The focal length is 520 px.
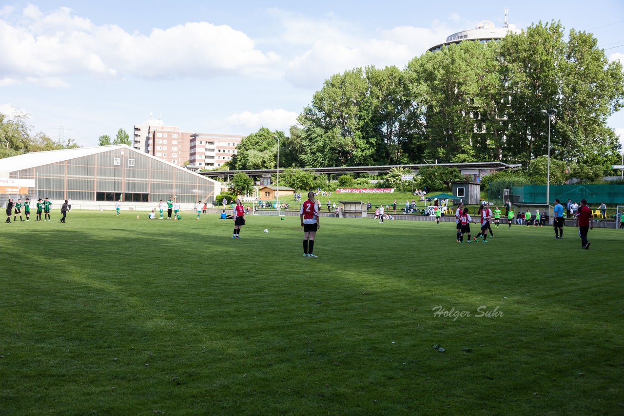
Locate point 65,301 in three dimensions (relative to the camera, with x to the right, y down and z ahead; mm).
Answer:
(-3925, 1487, 8234)

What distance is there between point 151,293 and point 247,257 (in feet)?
19.8

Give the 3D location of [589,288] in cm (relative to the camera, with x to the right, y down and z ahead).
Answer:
(555, 161, 1035)

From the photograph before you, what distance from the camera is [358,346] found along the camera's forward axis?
6.07 m

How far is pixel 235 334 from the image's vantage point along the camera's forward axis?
646 centimetres

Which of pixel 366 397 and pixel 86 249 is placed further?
pixel 86 249

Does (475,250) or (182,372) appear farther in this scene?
(475,250)

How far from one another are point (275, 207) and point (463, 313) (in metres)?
62.4

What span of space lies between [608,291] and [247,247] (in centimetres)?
1130

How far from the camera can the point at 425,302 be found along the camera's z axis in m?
8.70

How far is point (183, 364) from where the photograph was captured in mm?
5324

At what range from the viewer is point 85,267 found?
12.1m

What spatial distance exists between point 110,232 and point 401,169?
60.2m

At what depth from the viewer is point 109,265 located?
12617 millimetres

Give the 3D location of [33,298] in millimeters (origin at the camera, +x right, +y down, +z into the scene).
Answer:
(-4484, 1463, 8320)

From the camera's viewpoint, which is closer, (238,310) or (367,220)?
(238,310)

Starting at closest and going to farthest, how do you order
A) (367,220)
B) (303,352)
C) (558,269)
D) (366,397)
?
(366,397), (303,352), (558,269), (367,220)

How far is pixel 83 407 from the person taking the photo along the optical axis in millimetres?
4277

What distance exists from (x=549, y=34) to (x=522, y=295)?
7002cm

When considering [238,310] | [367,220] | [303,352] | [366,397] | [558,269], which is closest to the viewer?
[366,397]

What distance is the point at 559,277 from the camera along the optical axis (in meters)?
11.9

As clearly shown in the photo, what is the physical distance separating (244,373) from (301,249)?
42.0 ft

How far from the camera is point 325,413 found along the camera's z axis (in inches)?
168
